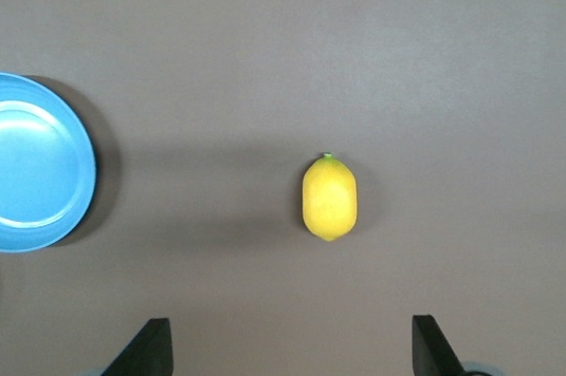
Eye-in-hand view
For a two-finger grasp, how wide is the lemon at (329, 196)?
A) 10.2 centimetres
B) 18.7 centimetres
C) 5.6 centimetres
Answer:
C
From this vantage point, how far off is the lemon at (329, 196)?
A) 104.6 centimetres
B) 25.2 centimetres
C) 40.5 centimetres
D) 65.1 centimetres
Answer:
C
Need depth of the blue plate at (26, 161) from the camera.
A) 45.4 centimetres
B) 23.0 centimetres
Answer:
A
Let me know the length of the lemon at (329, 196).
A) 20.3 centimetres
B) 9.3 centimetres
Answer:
B
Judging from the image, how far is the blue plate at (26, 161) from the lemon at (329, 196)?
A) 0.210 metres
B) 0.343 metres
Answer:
B
